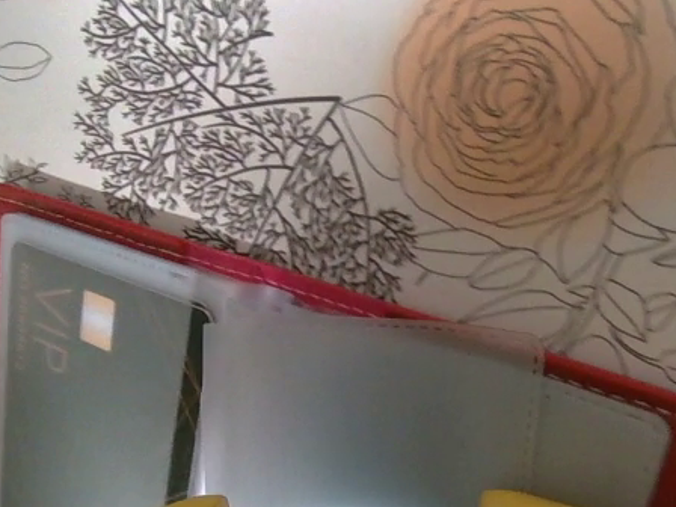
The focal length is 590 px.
Prompt: Estimate the depth separation of the surface at [174, 459] relative to the surface at [504, 387].
[A] 0.5in [B] 4.4in [C] 2.1in [D] 1.0in
Response: D

Prompt: Estimate the depth separation of the surface at [198, 236] relative to the surface at [421, 350].
[A] 0.9in [B] 3.2in [C] 1.7in [D] 0.5in
Response: A

Prompt: What's the camera's distance to the surface at [221, 343]?
[A] 4.3in [B] 1.1in [C] 1.7in [D] 2.7in
Response: A

Prompt: Find the real distance, not the image one, between the surface at [421, 350] and the surface at [156, 272].
[A] 2.1in [B] 4.2in [C] 0.5in [D] 1.0in
Response: A

Prompt: Any idea how far the surface at [221, 343] is from the surface at [504, 387]?
[A] 4.4in [B] 9.5in [C] 2.0in
Response: C

Prompt: What's the distance to the surface at [104, 476] from the camera position?
[A] 2.7in [B] 9.1in [C] 16.7in [D] 5.0in
Response: D

Prompt: Would the surface at [156, 272] be more than 3in from the camera in this shot?
[A] Yes [B] No
Response: A

